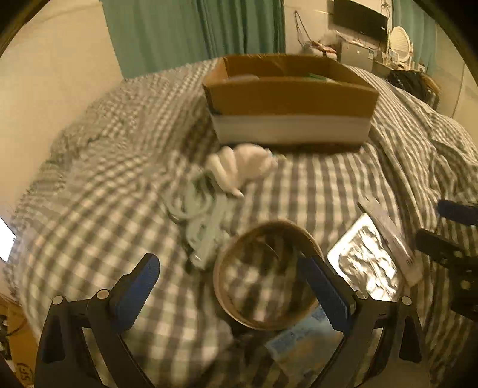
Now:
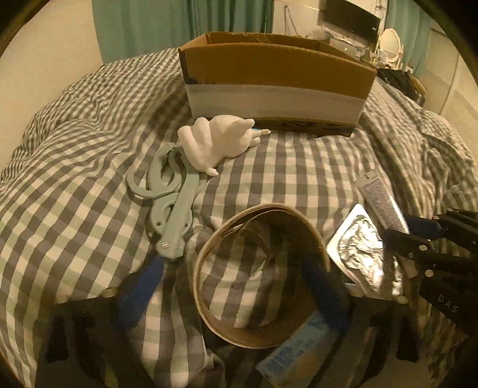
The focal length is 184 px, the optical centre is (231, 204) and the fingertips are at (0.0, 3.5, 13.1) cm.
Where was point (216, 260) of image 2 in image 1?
[241, 266]
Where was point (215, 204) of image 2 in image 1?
[241, 222]
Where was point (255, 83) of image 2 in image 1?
[272, 113]
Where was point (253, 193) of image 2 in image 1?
[271, 211]
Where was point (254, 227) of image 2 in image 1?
[271, 239]
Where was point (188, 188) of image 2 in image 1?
[218, 209]
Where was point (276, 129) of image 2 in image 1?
[292, 151]
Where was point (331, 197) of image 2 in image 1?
[336, 212]
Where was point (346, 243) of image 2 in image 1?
[347, 252]
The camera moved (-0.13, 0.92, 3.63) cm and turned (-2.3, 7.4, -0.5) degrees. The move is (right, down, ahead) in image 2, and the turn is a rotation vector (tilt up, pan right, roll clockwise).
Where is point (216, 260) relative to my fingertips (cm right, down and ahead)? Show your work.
Same point in image 1: (241, 266)
Lens distortion: small
With the camera's turn undone = (241, 266) rotated by (2.3, -7.4, 0.5) degrees = (217, 258)
Shift in y = 258 - 260 = -2 px, too small to triangulate
Depth by eye ≈ 13.1 cm
Right of the camera = (x - centre x) · depth / focal length = (216 - 231) · 13.1 / 184 = -1.1 cm
Down from the camera = (y - centre y) · depth / focal length = (260 - 204) · 13.1 / 184 = 4.0 cm
From the fingertips = (right, down, depth) - fingertips = (-1.1, 4.0, 13.1) - (0.0, 3.5, 13.1) = (-1.1, 0.5, 0.0) cm
If I closed now, would that point be between the fingertips? yes
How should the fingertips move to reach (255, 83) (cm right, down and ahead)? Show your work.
Same point in image 1: (272, 113)
Lens distortion: too large to triangulate
Depth by eye ≈ 15.3 cm
Right of the camera ≈ 2.3 cm
Down from the camera ≈ -11.9 cm
From the fingertips = (right, down, depth) - fingertips = (2.3, -11.9, 15.3) - (0.0, 3.5, 13.1) = (2.3, -15.4, 2.2) cm
If I closed now, would that point be between the fingertips? no
